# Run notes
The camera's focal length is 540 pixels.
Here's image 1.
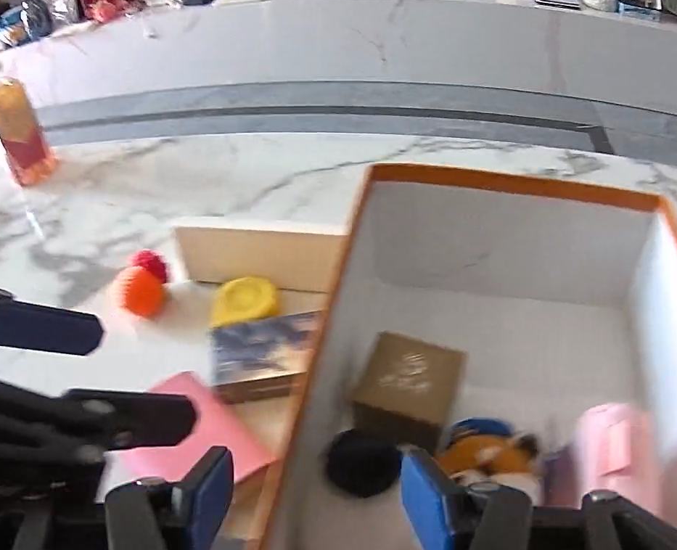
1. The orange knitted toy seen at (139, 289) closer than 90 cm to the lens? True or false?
True.
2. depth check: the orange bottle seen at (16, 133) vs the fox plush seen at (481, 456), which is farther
orange bottle
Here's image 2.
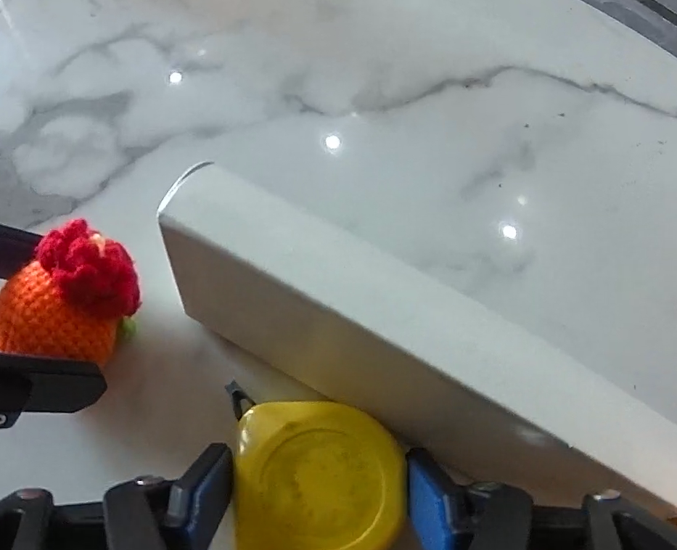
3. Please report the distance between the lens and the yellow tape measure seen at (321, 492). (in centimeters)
12.1
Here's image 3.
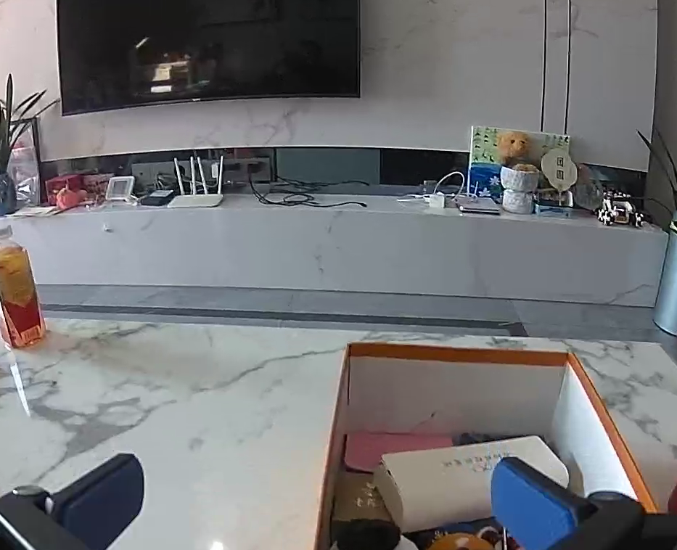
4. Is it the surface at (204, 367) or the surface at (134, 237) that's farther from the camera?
surface at (134, 237)
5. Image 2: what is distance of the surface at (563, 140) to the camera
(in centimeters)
22.2
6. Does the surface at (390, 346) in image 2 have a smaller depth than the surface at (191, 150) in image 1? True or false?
True.
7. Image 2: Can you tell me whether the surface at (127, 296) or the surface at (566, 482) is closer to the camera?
surface at (566, 482)
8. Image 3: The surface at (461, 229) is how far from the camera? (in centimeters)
173.1
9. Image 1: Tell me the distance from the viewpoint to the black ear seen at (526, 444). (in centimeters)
26.9
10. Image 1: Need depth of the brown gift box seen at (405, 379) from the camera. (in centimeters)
32.0
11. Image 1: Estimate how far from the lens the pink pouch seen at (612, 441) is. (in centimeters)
22.3
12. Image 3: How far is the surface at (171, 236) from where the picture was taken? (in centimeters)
181.1
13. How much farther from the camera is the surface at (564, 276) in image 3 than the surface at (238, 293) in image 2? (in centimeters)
161.6
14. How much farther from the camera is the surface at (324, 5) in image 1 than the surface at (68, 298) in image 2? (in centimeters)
143.3
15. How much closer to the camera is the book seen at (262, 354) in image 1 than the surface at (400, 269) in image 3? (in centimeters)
142.1
